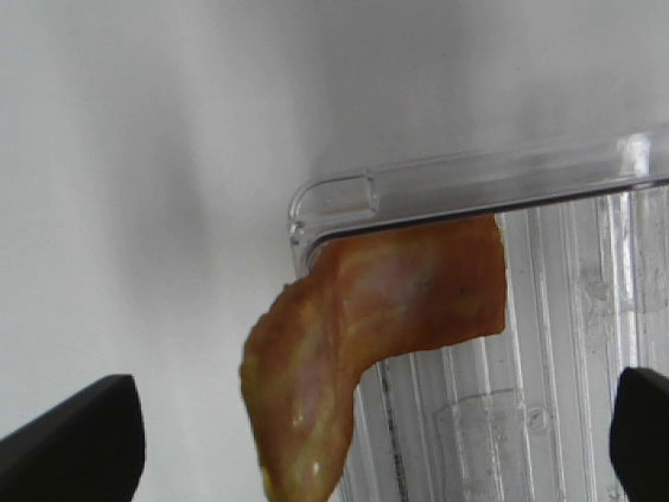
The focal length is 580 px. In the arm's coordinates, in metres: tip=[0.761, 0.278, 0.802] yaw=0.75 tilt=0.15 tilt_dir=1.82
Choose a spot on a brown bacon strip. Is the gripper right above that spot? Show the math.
Brown bacon strip: pixel (394, 291)
Where the gripper would land: (360, 320)
Gap right in the picture ≈ 0.011 m
Gap up in the picture ≈ 0.006 m
Picture right, in the arm's axes = (cos(yaw), sin(yaw)) = (cos(0.75), sin(0.75)) = (0.732, 0.682)
Picture up, in the arm's axes = (-sin(yaw), cos(yaw)) = (-0.682, 0.732)
Move = gap right * picture right + gap up * picture up = 0.011 * (0.732, 0.682) + 0.006 * (-0.682, 0.732) = (0.004, 0.012) m
Target = tip + move = (0.761, 0.278) + (0.004, 0.012) = (0.765, 0.290) m
Length of the move = sqrt(0.004^2 + 0.012^2) = 0.013 m
Lined up (within 0.02 m)? 0.013 < 0.02, so yes
